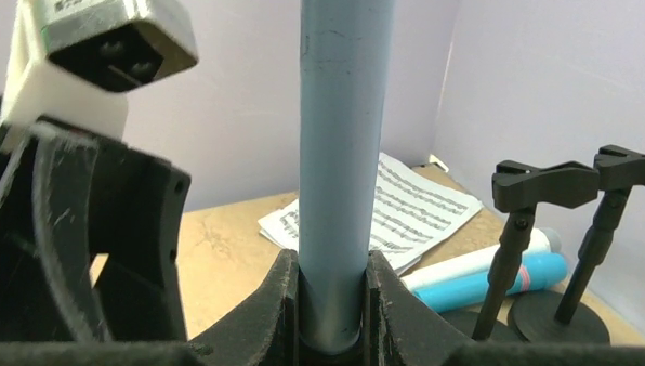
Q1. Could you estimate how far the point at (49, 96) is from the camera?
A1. 168 mm

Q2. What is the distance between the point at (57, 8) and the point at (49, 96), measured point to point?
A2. 30 mm

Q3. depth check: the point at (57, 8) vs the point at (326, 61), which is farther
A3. The point at (57, 8)

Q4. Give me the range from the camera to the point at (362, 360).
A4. 129 mm

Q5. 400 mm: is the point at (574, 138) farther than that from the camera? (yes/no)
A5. Yes

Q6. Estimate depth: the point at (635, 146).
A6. 528 mm

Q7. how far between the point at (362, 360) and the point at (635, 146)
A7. 539 mm

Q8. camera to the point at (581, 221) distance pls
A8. 603 mm

